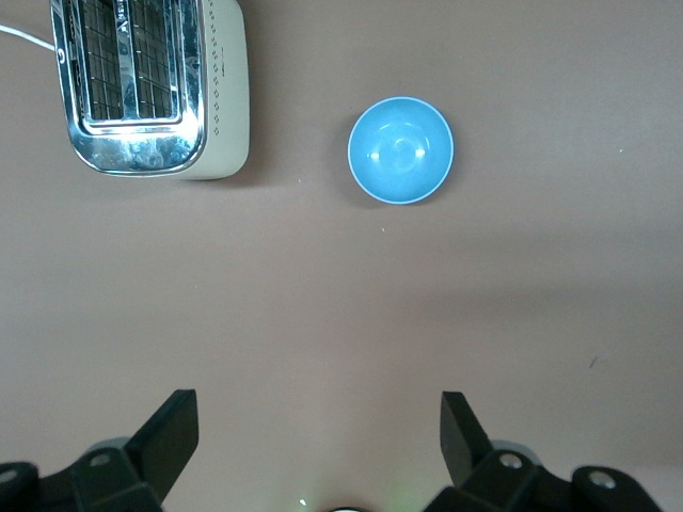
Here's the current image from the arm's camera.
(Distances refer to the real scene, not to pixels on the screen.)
spatial distance the spot at column 127, row 377 to the spot at column 264, row 178 = 39.8cm.
measured depth of the spot at column 264, row 178 = 60.1cm.
depth to the spot at column 298, row 59 = 56.9cm.
distance from the spot at column 247, row 387 to the spot at column 577, row 226 = 55.4cm.
the spot at column 491, row 254 to the spot at column 279, row 412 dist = 41.3cm.
more distant of the spot at column 577, row 226 / the spot at column 127, row 377 = The spot at column 127, row 377.
measured depth of the spot at column 491, row 254 = 59.8cm.
the spot at column 279, row 412 z distance from camera = 66.6cm.
